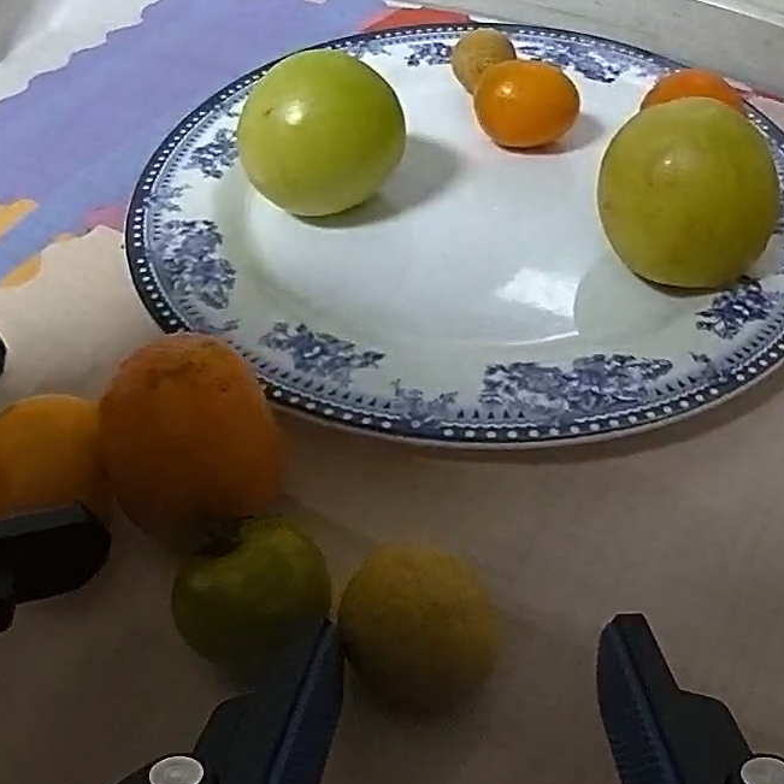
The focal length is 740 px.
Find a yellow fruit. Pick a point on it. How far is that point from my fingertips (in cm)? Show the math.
Where the fingertips would meet: pixel (476, 638), depth ≈ 12.9 cm
Yellow fruit: pixel (414, 607), depth ≈ 12.1 cm
Forward = object depth − fingertip depth = 12.1 − 12.9 = -0.8 cm
Right of the fingertips ≈ -1.0 cm
Down from the fingertips ≈ -0.8 cm
Distance = √(forward² + right² + down²) = √((-0.8)² + (-1.0)² + (-0.8)²) = 1.5 cm
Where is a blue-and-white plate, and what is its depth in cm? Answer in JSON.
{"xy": [469, 308], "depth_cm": 19.1}
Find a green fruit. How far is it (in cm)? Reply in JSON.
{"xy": [322, 129], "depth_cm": 18.7}
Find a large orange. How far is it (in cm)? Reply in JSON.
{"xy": [194, 455], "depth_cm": 12.5}
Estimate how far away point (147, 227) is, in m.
0.200
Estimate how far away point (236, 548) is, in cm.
12.4
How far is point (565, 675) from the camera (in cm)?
13.5
